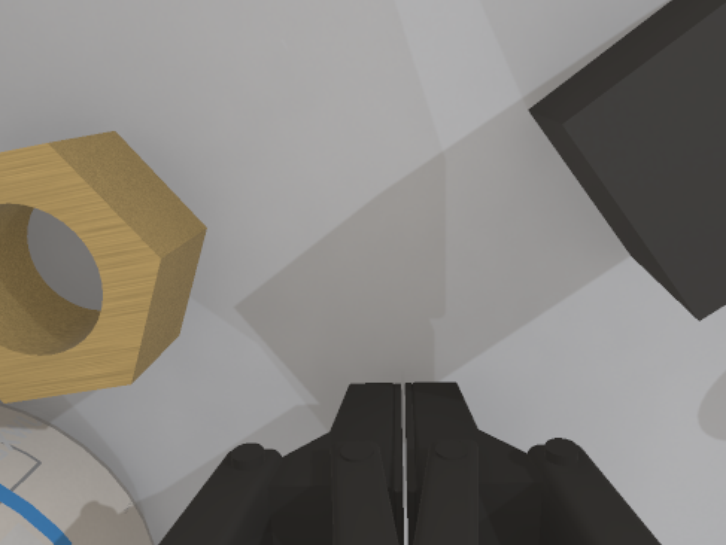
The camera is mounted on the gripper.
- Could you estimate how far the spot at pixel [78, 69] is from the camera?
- Estimated at 11.1 cm.
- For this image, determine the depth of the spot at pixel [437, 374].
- It's about 12.0 cm away.
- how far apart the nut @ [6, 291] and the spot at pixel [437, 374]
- Best guess: 7.7 cm.
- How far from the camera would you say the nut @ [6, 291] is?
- Estimated at 11.4 cm.
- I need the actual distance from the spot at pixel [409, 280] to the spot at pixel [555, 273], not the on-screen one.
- Close to 2.6 cm.
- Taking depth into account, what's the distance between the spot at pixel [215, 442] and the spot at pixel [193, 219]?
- Just about 4.6 cm.
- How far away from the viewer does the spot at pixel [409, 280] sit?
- I'd estimate 11.5 cm.
